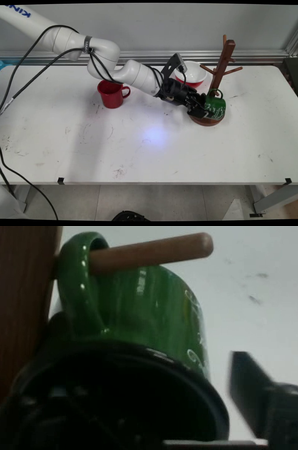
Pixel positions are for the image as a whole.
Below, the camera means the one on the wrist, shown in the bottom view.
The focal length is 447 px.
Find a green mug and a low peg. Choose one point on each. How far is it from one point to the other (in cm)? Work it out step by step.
Green mug: at (149, 308), depth ~ 19.0 cm
Low peg: at (152, 255), depth ~ 17.2 cm
Difference across the image ~ 2.1 cm
Depth difference = 19.0 - 17.2 = 1.8 cm
Total distance = sqrt(difference across the image**2 + depth difference**2) = sqrt(2.1**2 + 1.8**2) = 2.8 cm
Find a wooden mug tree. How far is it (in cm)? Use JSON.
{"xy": [27, 246], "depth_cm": 16.8}
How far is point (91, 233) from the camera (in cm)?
19.3
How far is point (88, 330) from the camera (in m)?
0.177
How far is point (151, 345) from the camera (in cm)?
17.3
